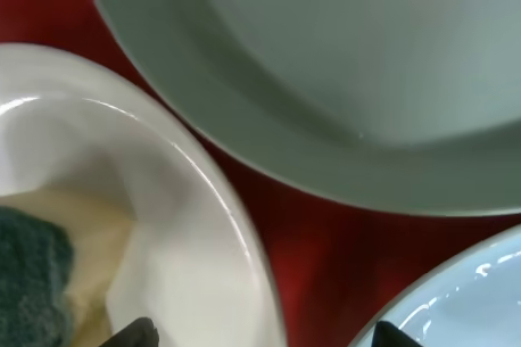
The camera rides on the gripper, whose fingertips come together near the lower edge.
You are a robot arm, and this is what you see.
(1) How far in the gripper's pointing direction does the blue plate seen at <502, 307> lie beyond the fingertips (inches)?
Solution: 0.4 inches
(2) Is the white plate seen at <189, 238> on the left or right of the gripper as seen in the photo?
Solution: left
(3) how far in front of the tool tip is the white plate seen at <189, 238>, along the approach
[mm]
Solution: 44 millimeters
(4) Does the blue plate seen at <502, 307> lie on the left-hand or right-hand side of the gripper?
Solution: right
